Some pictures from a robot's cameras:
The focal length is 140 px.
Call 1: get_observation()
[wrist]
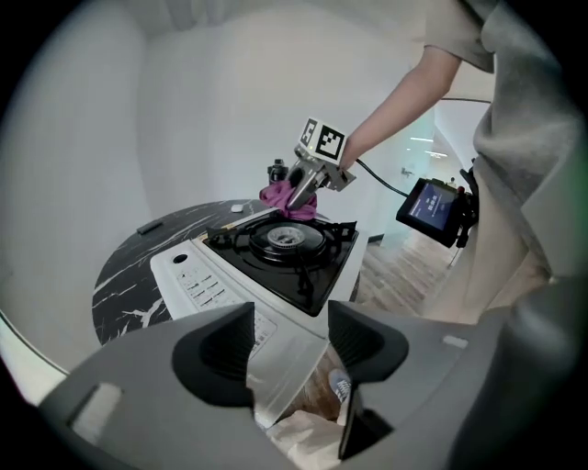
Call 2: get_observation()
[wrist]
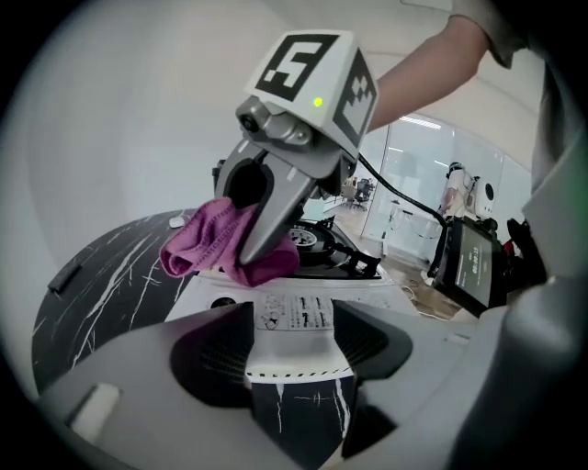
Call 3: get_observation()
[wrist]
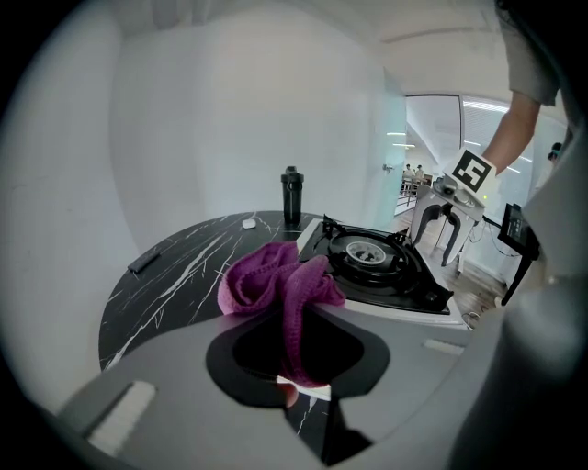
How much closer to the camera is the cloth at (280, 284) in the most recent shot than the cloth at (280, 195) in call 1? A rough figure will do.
7 inches

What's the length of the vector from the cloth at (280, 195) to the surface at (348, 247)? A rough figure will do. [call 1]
7 inches

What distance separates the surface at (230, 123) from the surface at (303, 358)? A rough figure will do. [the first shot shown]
44 inches

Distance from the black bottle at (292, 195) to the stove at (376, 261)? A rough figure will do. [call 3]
16 inches

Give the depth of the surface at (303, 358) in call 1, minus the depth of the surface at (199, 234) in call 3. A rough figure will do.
-15 inches

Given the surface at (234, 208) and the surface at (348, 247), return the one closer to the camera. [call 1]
the surface at (348, 247)

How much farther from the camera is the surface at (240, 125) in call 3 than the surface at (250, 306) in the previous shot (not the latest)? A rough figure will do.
24 inches

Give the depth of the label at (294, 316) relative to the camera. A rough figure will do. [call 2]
4 inches

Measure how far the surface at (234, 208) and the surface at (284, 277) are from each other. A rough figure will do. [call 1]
20 inches

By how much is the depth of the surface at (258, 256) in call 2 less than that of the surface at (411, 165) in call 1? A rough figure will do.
49 inches

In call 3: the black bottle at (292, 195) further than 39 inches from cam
nope

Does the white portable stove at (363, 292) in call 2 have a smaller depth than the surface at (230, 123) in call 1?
yep

